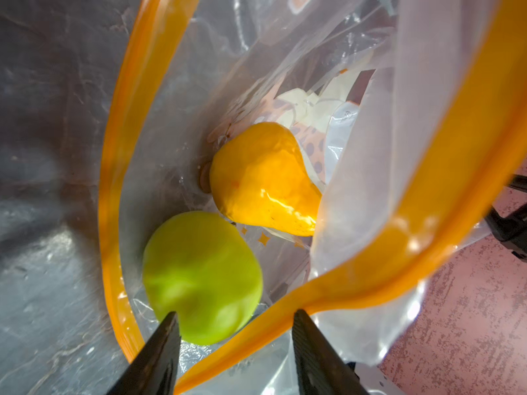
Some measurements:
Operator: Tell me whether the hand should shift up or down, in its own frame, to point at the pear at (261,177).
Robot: up
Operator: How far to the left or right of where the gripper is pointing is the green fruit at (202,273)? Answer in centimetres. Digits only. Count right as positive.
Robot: -1.9
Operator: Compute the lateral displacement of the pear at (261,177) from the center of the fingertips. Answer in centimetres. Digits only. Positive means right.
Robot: 1.6
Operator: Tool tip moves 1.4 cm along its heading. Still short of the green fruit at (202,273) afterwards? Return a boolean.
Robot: True
